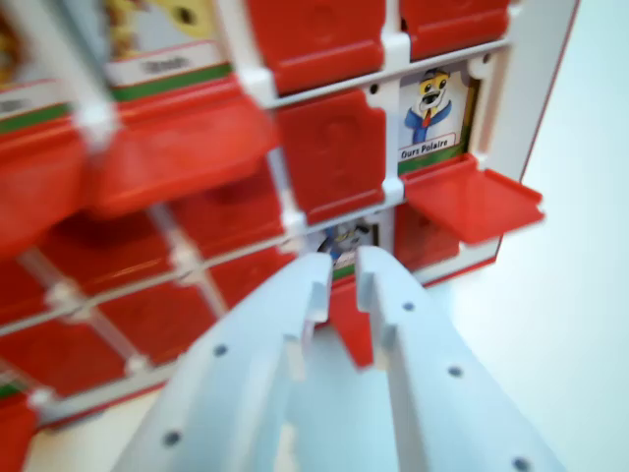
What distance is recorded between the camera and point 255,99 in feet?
0.227

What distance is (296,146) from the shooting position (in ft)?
0.273

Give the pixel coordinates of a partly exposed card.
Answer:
[346, 239]

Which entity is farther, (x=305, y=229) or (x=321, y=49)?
(x=305, y=229)

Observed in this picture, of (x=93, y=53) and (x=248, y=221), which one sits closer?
(x=93, y=53)

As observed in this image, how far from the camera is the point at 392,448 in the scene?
0.470 ft

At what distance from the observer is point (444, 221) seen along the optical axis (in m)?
0.087

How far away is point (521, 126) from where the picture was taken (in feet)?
0.332

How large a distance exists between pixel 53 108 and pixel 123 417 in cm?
12.1

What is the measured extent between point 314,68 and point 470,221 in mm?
52

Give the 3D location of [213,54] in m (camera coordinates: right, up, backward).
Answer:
(-0.021, 0.035, -0.070)

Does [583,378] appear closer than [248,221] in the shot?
No

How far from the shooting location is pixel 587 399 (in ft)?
0.509

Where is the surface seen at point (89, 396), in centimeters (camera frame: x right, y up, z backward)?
(-7.8, -5.8, -11.6)

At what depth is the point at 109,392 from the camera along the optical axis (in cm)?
11.8

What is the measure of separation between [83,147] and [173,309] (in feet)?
0.182

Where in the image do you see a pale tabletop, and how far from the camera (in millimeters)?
(580, 324), 159 millimeters

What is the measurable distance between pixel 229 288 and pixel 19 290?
5.1cm

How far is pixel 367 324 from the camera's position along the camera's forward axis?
11.5 centimetres
